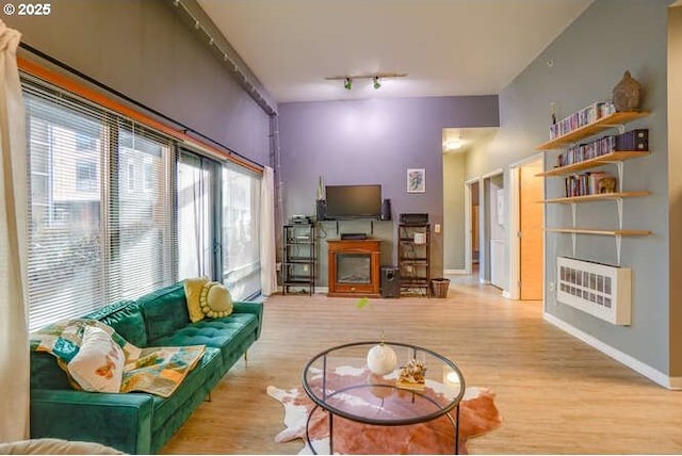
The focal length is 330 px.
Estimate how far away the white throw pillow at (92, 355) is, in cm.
159.4
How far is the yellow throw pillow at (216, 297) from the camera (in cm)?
287.4
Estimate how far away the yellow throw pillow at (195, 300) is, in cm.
283.8
